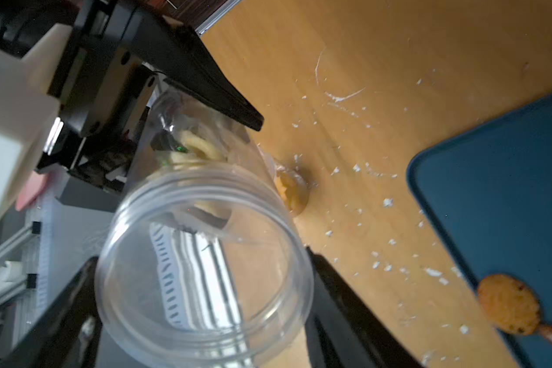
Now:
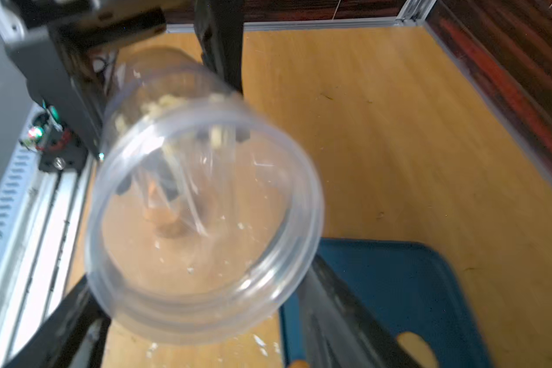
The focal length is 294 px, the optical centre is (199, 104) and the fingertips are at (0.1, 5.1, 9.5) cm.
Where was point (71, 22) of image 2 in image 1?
[80, 149]
